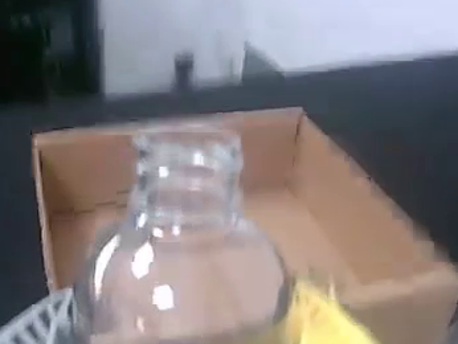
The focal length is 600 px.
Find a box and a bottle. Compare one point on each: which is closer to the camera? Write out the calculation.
Box: pixel (331, 224), depth ≈ 35.0 cm
Bottle: pixel (184, 340), depth ≈ 10.4 cm
Depths: 10.4 < 35.0
Closer to the camera: bottle
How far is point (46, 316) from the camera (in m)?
0.114
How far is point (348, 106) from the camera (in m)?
0.464
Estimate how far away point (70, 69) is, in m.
1.708
